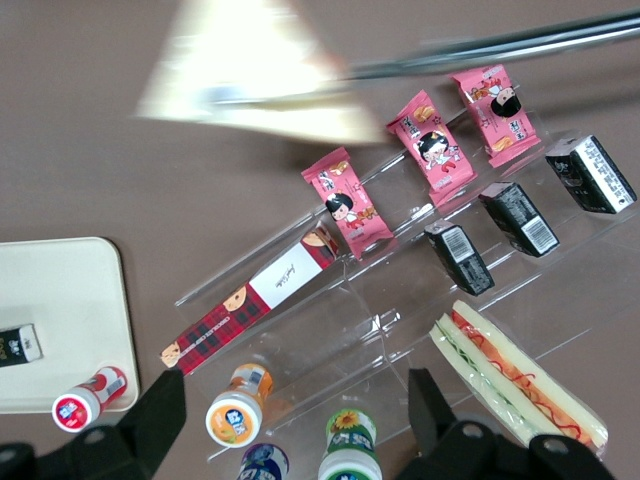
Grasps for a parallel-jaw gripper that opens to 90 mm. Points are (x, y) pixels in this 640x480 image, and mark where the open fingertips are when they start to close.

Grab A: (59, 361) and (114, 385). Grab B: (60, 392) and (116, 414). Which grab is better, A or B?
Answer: B

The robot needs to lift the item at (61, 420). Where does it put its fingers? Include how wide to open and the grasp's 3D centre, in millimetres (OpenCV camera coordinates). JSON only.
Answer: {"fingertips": [[71, 378], [106, 420]], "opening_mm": 75, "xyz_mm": [-326, 221, 529]}

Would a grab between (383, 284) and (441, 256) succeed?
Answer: No

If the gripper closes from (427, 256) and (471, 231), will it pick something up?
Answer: Yes

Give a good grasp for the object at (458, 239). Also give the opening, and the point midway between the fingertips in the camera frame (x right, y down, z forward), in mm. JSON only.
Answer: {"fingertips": [[421, 249], [484, 249]], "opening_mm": 64, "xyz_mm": [132, 10, 395]}

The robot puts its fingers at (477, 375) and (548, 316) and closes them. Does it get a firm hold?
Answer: No

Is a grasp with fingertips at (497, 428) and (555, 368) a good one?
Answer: Yes

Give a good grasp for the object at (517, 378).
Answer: [[474, 414], [540, 348]]

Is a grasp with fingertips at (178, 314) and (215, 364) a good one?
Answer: No

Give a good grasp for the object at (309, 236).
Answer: [[234, 279], [268, 320]]

